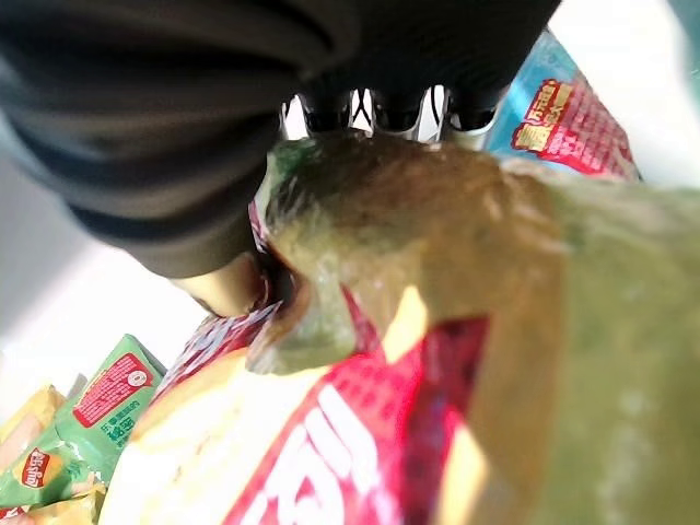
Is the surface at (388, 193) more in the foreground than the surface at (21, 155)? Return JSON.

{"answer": false}

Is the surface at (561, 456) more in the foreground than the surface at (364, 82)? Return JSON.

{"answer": true}

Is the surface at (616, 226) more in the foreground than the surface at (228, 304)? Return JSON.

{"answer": true}

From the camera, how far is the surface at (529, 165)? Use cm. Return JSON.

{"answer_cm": 8.0}

